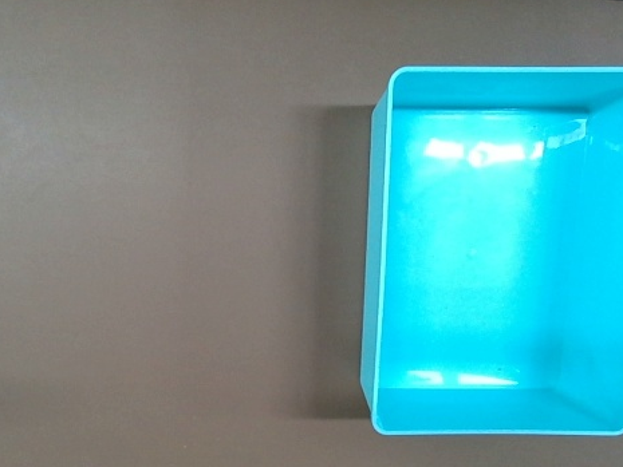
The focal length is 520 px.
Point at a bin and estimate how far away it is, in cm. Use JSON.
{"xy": [381, 252], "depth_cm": 45.6}
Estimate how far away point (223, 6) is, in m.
0.505
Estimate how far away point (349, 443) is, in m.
0.586
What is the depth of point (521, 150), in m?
0.527
